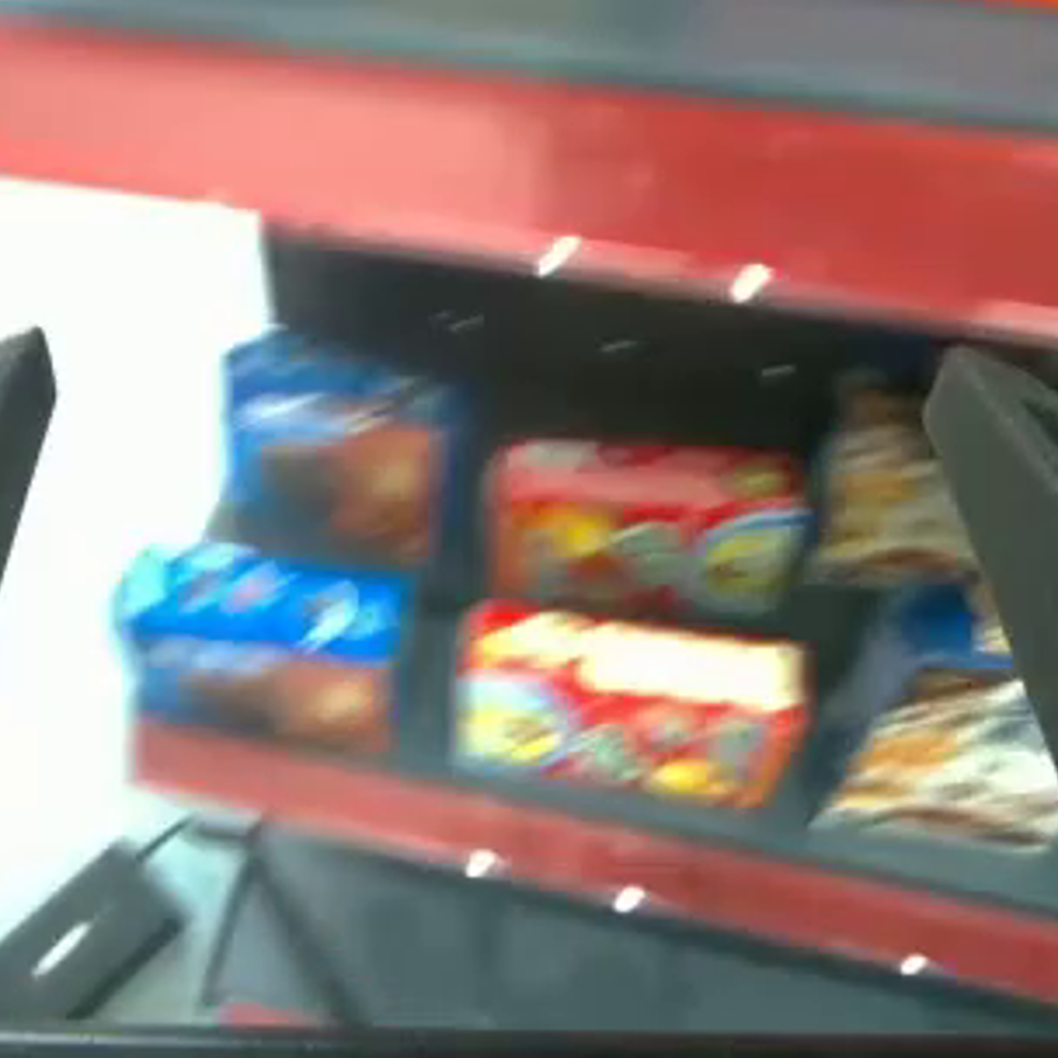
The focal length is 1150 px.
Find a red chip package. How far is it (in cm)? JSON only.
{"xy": [603, 704], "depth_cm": 51.1}
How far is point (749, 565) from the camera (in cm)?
55.1
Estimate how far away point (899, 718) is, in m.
0.45
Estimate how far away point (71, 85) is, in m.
0.27
